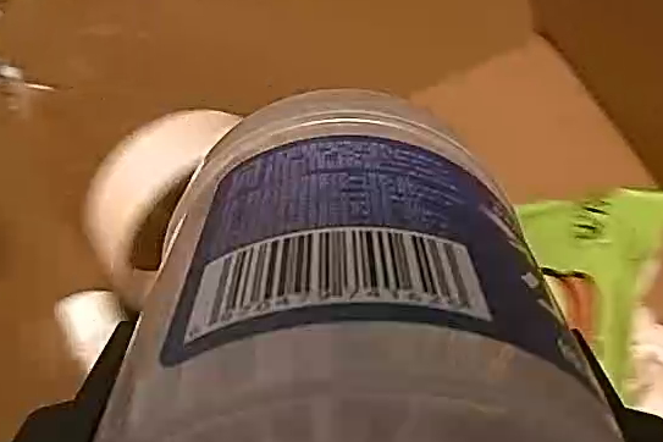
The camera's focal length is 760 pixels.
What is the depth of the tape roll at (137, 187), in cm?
28.4
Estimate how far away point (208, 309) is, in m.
0.080
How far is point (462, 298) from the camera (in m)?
0.078
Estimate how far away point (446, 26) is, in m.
0.339
